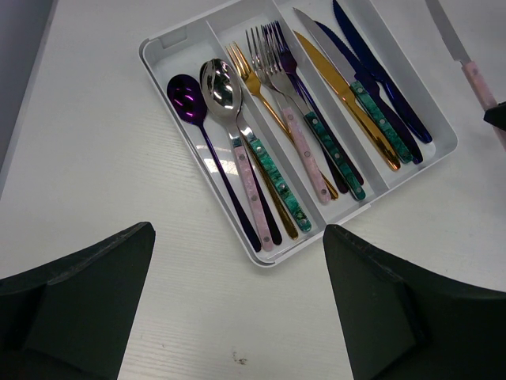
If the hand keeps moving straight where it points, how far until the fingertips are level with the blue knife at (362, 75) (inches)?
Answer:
10.6 in
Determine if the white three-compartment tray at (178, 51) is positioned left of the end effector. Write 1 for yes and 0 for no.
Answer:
1
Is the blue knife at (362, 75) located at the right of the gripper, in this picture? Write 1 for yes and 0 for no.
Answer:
1
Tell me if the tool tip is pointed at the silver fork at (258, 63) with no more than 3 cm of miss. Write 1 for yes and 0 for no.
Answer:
0
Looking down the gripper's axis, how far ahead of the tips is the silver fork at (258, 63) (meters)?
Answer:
0.265 m
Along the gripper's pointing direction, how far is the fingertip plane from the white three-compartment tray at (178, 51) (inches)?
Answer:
10.7 in
